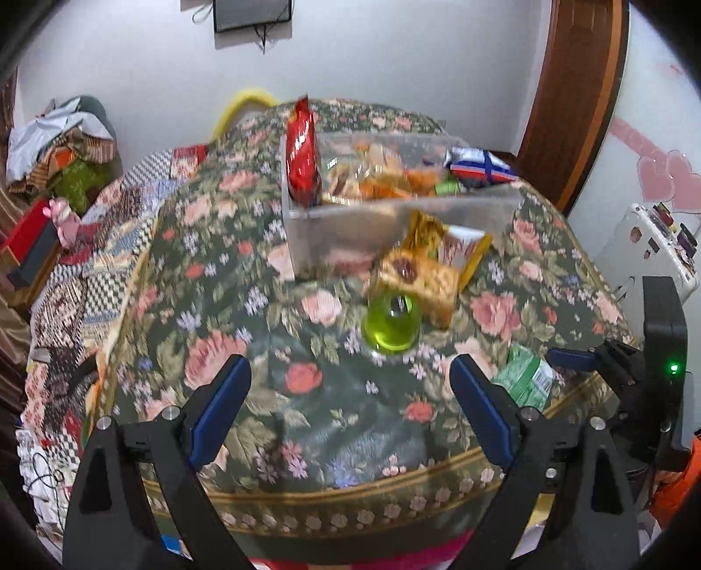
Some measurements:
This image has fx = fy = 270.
Next: depth of the spot at (391, 95) minus depth of the green jelly cup at pixel (391, 325). (in mm) Roughly 1187 mm farther from the camera.
Next: depth of the spot at (536, 166) minus depth of the table at pixel (307, 395). (in mm) Roughly 1514 mm farther from the camera.
Next: depth of the tan biscuit pack at pixel (416, 281) minus depth of the green snack packet at pixel (526, 377). (in mm) Roughly 57 mm farther from the camera.
Looking at this photo, what's the depth of the yellow-white packet at pixel (460, 250)? (in mm) It's about 237 mm away.
How far from the camera would you say the red packet at pixel (301, 154) is? (in mm) The depth is 205 mm.
Who's closer to the camera, the spot at (329, 204) or the spot at (494, 112)? The spot at (329, 204) sits closer.
If I'm looking through this camera, how far away is the spot at (358, 91)? (in mm) Roughly 1324 mm from the viewpoint.
